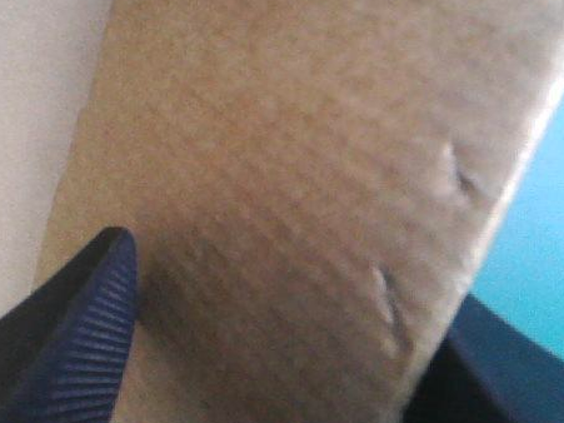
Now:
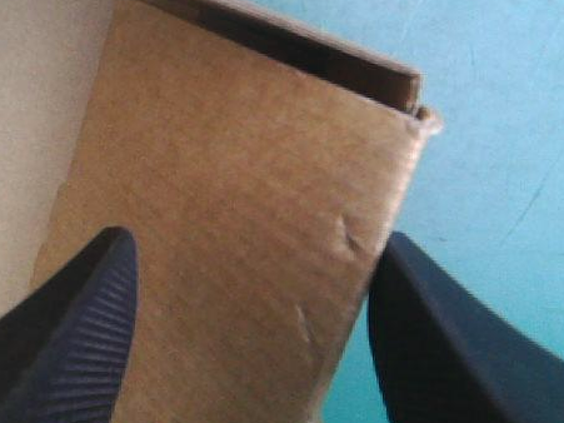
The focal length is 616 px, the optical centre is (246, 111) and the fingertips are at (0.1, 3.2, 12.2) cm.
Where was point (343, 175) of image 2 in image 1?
[455, 83]
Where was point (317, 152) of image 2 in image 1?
[414, 50]
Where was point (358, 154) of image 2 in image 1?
[481, 50]
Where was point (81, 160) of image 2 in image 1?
[102, 79]
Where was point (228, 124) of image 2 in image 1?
[283, 20]
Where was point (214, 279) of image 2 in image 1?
[260, 227]
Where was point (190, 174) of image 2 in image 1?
[232, 90]
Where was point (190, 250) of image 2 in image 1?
[230, 189]
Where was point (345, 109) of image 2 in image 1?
out of view
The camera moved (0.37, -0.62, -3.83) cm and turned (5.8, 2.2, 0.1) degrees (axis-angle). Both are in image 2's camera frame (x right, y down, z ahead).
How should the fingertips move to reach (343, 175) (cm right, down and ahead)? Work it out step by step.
Same point in image 1: (455, 83)
Lens distortion: small
Without the rotation = (455, 83) rotated by (-5.8, -2.2, -0.1) degrees = (429, 145)
Disparity in x = 429 - 343 = 86 px
Pixels from centre = 429 - 246 = 183 px
Depth = (focal length * move right - pixels from centre * move ahead) / disparity = (616 * 0.37 - 183 * (-3.83)) / 86 = (227.92 - (-700.89)) / 86 = 928.81 / 86 = 10.8 cm
Right of the camera = (x - centre x) * depth / focal length = (343 - 246) * 10.8 / 616 = 1.7 cm
Down from the camera = (y - centre y) * depth / focal length = (175 - 111) * 10.8 / 616 = 1.1 cm
Offset = (right, down, depth) - fingertips = (1.7, 1.1, 10.8) - (0.1, 3.2, 12.2) = (1.6, -2.1, -1.4) cm
Between the fingers? no
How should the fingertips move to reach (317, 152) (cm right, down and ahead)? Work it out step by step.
Same point in image 1: (414, 50)
Lens distortion: small
Without the rotation = (414, 50) rotated by (-5.8, -2.2, -0.1) degrees = (388, 113)
Disparity in x = 388 - 317 = 71 px
Pixels from centre = 388 - 246 = 142 px
Depth = (focal length * move right - pixels from centre * move ahead) / disparity = (616 * 0.37 - 142 * (-3.83)) / 71 = (227.92 - (-543.86)) / 71 = 771.78 / 71 = 10.9 cm
Right of the camera = (x - centre x) * depth / focal length = (317 - 246) * 10.9 / 616 = 1.3 cm
Down from the camera = (y - centre y) * depth / focal length = (152 - 111) * 10.9 / 616 = 0.7 cm
Offset = (right, down, depth) - fingertips = (1.3, 0.7, 10.9) - (0.1, 3.2, 12.2) = (1.2, -2.5, -1.3) cm
Between the fingers? no
